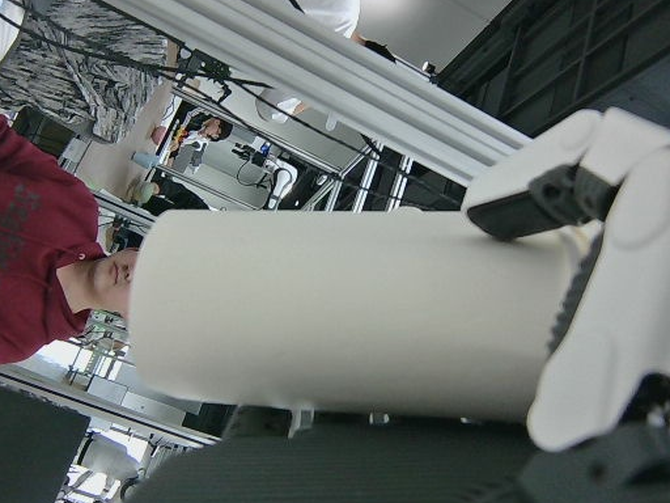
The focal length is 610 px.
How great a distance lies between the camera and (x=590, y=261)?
0.346ft

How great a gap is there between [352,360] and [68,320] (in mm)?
1381

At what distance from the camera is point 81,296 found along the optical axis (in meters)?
1.378

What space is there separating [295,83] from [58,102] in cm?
144.4

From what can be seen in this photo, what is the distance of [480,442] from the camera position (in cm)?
12.0

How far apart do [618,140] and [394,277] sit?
0.177ft

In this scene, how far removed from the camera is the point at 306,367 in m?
0.141

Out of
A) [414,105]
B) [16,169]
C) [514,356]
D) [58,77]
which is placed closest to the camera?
[514,356]

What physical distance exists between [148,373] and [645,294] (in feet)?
0.374

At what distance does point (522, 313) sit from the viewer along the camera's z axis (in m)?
0.133

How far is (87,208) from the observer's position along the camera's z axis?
56.35 inches

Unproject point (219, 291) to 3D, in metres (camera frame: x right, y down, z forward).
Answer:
(-0.027, 0.009, 0.142)

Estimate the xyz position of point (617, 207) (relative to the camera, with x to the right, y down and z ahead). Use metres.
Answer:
(0.048, -0.008, 0.103)

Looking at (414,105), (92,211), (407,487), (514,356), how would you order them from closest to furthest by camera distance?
(407,487)
(514,356)
(414,105)
(92,211)

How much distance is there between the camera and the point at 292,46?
48.1 centimetres

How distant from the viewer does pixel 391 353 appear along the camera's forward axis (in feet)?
0.447

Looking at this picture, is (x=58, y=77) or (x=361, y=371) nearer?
(x=361, y=371)

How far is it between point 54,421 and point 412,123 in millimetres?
396

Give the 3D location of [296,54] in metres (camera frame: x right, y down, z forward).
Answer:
(-0.031, -0.156, 0.483)

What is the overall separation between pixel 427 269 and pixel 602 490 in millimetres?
65

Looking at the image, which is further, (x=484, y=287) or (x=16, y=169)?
(x=16, y=169)

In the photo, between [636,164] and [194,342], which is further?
[194,342]

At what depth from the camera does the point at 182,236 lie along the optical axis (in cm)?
15.1
